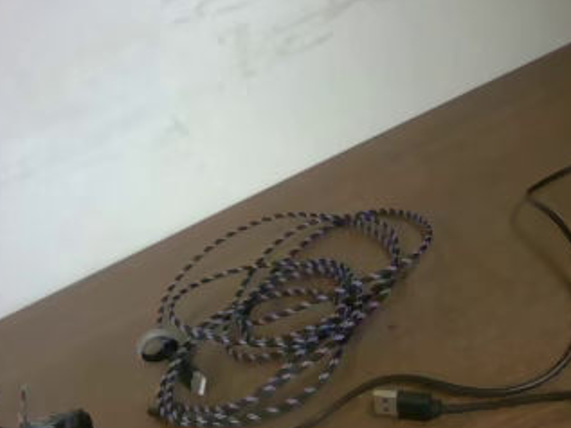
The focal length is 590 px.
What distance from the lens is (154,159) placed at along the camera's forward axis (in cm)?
62.1

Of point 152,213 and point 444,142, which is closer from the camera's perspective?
point 444,142

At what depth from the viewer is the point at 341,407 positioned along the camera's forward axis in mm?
322

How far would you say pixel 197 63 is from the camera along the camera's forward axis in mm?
579

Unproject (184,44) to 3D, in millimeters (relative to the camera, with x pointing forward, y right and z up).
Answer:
(571, -90, 158)

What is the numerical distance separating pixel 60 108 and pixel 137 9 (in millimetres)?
122

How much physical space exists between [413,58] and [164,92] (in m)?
0.245

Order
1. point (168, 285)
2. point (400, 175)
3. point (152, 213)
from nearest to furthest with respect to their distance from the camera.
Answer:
1. point (400, 175)
2. point (168, 285)
3. point (152, 213)

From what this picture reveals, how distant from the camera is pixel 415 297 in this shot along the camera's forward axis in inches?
14.45

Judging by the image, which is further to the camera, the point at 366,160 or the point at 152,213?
the point at 152,213

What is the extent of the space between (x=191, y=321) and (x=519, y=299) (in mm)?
265

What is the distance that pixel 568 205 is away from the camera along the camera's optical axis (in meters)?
0.363

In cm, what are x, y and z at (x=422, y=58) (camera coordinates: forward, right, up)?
(58.1, 13.9, 15.8)

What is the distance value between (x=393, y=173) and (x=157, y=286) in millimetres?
241

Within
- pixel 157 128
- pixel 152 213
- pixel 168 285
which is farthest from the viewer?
pixel 152 213

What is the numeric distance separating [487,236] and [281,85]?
0.946 feet

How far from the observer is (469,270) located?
0.362 meters

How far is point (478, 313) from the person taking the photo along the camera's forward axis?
0.326 m

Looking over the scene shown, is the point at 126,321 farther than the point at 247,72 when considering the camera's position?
No

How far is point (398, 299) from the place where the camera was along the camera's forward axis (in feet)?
1.226

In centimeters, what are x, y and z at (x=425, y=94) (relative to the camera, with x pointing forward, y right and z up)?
(59.8, 14.7, 12.5)

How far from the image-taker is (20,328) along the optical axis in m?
0.640

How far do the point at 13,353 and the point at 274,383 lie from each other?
339 mm
